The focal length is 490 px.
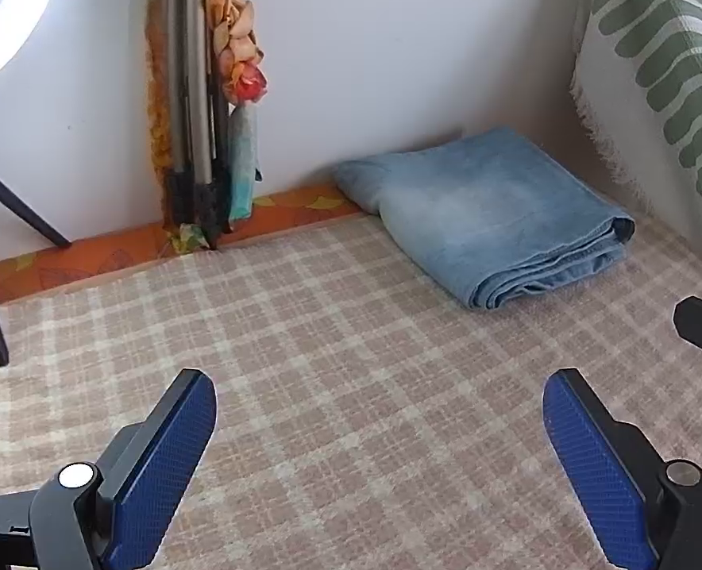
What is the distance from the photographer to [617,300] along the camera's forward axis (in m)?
0.410

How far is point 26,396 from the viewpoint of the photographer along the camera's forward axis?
0.295 metres

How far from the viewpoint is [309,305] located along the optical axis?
1.285 ft

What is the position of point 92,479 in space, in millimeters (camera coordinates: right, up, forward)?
(-45, -34, 72)

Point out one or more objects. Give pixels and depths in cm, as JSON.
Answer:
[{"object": "patterned scarf", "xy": [237, 31], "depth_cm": 34.5}, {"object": "checked bed cover", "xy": [350, 391], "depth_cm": 32.7}]

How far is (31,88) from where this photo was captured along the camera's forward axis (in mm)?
322

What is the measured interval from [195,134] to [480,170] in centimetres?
30.4

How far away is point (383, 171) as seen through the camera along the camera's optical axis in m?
0.511

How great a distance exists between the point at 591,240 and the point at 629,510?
1.353 feet

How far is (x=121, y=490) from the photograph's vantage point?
0.072 m

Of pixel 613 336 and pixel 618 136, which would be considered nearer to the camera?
pixel 613 336

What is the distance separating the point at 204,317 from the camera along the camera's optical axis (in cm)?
37.1

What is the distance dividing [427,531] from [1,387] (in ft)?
1.023

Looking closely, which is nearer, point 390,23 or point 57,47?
point 57,47

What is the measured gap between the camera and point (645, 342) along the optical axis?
367mm

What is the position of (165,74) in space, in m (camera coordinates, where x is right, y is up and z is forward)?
(-0.164, 0.178, 0.376)

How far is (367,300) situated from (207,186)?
0.547 feet

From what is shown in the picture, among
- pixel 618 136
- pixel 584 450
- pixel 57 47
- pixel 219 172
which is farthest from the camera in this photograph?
pixel 618 136
